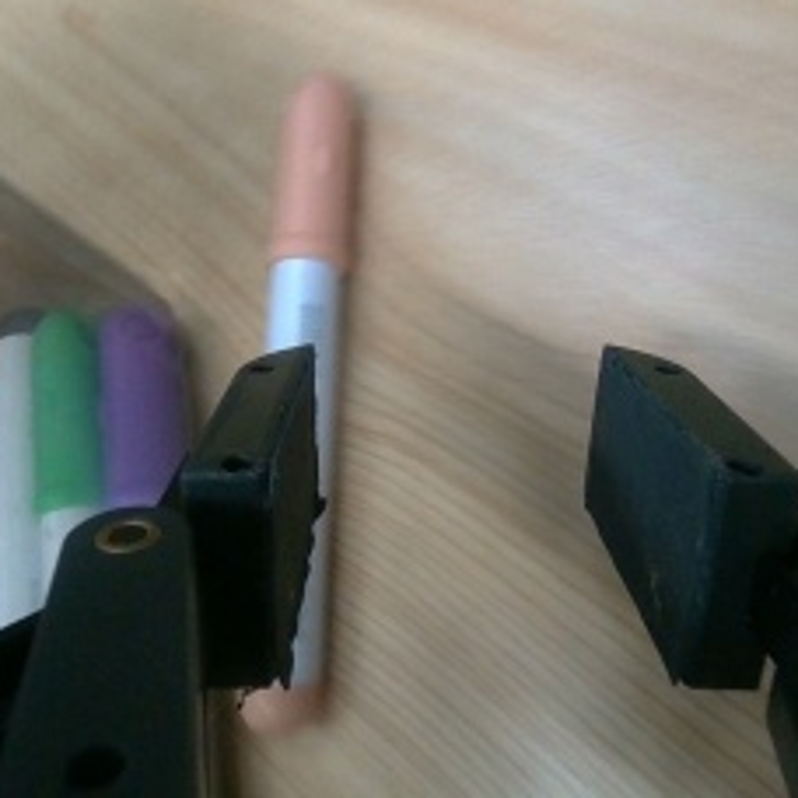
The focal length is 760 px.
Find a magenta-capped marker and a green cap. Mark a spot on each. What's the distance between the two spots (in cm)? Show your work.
Magenta-capped marker: at (141, 407), depth: about 15.8 cm
Green cap: at (64, 355), depth: about 16.8 cm
Offset across the image: about 2.3 cm
Depth offset = 16.8 - 15.8 = 1.0 cm
Straight-line distance = sqrt(offset across the image^2 + depth offset^2) = sqrt(2.3^2 + 1.0^2) = 2.5 cm
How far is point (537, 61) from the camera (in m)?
0.161
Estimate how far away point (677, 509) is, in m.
0.079
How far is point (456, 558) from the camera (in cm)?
14.1
